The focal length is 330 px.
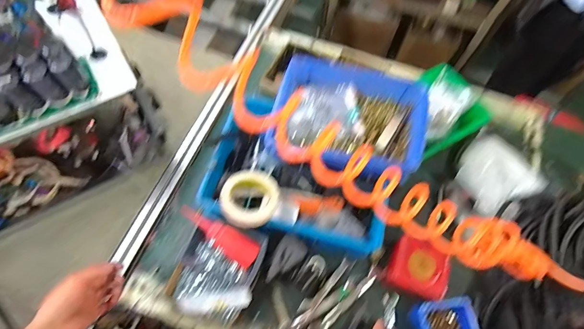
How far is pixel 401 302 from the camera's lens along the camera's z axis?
0.656 m

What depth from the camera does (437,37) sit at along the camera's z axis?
1.765 meters

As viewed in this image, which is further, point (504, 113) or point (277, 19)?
point (277, 19)

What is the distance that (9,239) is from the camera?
70.5cm

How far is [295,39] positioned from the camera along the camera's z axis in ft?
3.034

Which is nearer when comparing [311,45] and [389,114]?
[389,114]

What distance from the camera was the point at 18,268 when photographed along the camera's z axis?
2.333ft

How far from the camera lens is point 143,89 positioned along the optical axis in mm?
790

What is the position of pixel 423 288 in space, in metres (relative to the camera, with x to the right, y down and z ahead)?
(0.248, 0.235, 0.620)

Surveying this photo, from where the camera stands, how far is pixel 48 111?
1.752 feet

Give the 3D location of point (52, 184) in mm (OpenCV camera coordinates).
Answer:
(-501, 42, 686)

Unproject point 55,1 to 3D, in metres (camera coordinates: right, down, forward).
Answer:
(-0.465, -0.320, 0.643)

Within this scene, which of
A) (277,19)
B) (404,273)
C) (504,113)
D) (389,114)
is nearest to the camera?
(404,273)

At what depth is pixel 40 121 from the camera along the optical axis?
52.0 cm

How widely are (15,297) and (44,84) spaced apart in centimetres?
50.2

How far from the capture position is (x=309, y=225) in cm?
65.3

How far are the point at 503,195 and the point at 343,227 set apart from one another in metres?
0.360

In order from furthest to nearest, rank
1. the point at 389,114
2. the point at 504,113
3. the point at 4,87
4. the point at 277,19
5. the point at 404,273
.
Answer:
the point at 277,19 > the point at 504,113 > the point at 389,114 > the point at 404,273 > the point at 4,87

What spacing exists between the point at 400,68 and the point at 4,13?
2.817 feet

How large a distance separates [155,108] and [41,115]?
0.260 m

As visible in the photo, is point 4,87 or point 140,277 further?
point 140,277

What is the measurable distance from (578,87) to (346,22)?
4.073ft

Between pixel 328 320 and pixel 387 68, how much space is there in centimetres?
66.7
